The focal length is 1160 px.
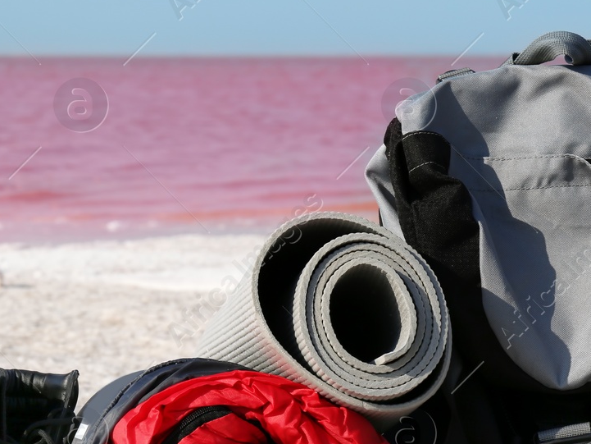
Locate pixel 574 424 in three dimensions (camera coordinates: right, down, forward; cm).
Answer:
(58, 43, 245)

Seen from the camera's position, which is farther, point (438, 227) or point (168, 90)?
point (168, 90)

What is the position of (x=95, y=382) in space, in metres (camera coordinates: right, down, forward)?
(-0.84, 0.67, 4.82)

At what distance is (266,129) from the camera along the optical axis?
2306 centimetres

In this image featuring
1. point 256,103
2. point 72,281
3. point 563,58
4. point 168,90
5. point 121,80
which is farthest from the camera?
point 121,80

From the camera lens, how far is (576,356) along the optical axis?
95.8 inches

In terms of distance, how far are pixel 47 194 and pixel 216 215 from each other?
7.40 feet

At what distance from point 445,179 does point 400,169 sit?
0.11 meters

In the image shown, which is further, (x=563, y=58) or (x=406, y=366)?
(x=563, y=58)

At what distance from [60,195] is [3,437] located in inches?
445

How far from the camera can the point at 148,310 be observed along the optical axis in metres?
6.20

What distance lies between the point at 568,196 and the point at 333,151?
16464 millimetres

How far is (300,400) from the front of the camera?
232cm

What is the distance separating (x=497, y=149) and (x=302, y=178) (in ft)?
43.7

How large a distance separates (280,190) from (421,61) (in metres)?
66.0

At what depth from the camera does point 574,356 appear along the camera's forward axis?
2438 millimetres

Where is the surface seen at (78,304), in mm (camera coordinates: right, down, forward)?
(-1193, 454, 6316)

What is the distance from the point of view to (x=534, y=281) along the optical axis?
8.38ft

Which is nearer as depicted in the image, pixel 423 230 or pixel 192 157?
pixel 423 230

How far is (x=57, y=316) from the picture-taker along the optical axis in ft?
19.7

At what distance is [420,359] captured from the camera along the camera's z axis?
235cm

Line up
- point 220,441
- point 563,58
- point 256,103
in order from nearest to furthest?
point 220,441 < point 563,58 < point 256,103

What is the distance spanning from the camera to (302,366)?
2393 mm
